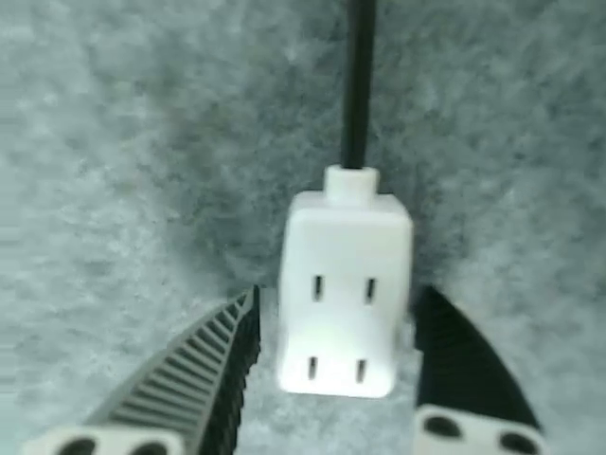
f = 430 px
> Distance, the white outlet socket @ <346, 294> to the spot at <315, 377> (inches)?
1.0
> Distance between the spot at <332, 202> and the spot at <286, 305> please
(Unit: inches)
1.2
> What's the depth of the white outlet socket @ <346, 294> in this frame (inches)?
4.4
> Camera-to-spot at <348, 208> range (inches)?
4.3
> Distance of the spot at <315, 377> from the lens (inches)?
4.6
